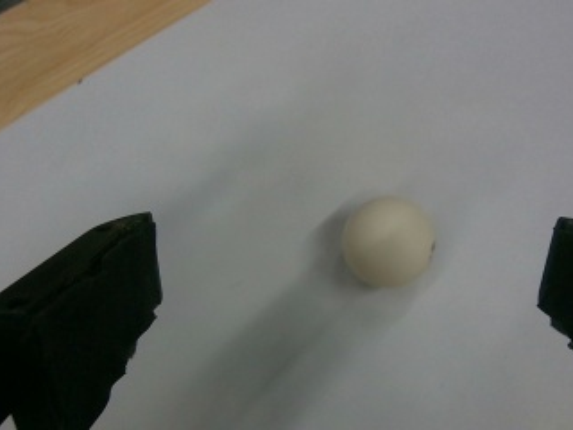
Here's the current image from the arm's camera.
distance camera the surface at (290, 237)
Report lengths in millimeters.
192

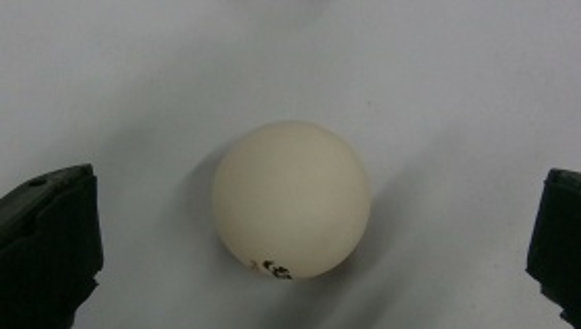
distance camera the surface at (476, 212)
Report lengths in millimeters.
138

